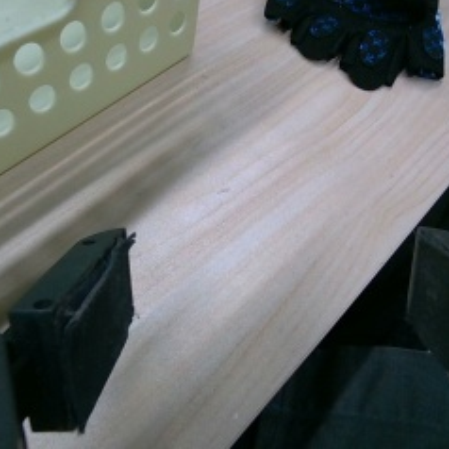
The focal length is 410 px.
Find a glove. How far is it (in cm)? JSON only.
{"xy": [380, 31], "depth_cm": 19.4}
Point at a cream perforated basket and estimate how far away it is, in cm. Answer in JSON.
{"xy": [2, 66], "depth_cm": 10.9}
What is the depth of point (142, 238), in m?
0.14
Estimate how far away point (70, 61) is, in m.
0.13
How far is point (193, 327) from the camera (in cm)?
12.3
